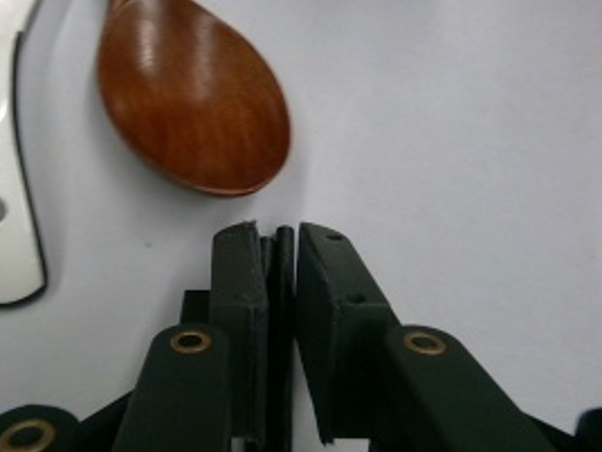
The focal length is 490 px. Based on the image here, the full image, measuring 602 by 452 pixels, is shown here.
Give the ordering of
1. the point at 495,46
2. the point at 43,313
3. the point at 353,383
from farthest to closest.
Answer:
the point at 495,46 → the point at 43,313 → the point at 353,383

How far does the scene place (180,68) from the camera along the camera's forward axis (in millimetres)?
113

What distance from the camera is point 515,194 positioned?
135 mm

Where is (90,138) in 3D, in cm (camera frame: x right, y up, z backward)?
(-5.4, 2.3, -12.0)

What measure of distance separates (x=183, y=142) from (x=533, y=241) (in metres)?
0.09

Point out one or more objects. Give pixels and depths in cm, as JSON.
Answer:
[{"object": "wooden spoon", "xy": [194, 88], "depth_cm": 11.1}]

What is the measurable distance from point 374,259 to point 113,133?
73mm

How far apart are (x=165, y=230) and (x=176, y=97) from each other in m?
0.03

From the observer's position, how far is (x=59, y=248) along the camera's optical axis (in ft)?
0.35

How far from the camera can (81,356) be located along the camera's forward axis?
101 mm

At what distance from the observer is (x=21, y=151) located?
0.10m

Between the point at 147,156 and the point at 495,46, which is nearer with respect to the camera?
the point at 147,156

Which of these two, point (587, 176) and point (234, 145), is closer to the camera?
point (234, 145)

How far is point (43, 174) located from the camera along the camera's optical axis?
114 mm

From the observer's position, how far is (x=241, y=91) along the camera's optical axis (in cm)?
11.5

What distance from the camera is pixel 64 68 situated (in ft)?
0.41

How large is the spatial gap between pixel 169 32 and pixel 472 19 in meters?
0.09

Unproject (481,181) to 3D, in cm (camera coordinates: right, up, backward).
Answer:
(4.7, 1.2, -13.5)
